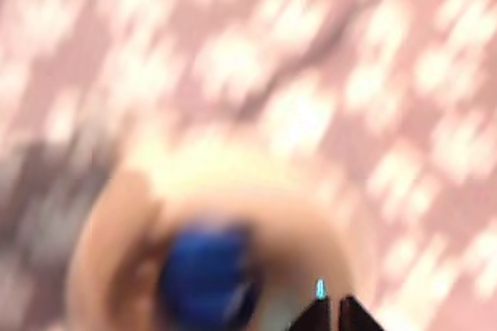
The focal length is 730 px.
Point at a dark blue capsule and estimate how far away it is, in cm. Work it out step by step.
Location: (212, 280)
Edge pixels: (158, 282), (258, 282)
Size in pixels = 258 - 158 = 100 px
True size ≈ 3.4 cm
Distance = focal length × true size / size in pixels = 730 × 3.4 / 100 = 24.8 cm
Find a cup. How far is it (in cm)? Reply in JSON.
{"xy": [105, 236], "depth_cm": 20.7}
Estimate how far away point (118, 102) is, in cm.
30.6
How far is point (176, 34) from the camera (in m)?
0.330
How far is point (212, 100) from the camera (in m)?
0.317
